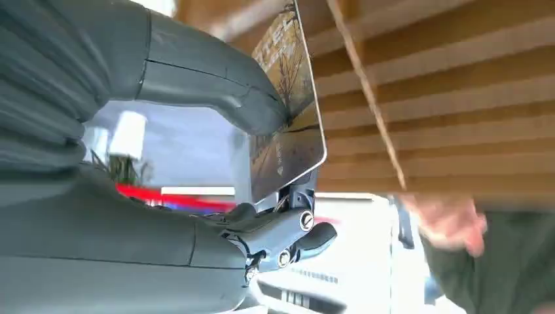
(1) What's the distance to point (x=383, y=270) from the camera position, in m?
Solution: 5.140
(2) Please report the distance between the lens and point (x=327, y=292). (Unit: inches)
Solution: 201.9
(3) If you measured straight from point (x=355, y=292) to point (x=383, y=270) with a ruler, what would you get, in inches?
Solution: 28.7
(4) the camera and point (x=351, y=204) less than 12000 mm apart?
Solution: Yes
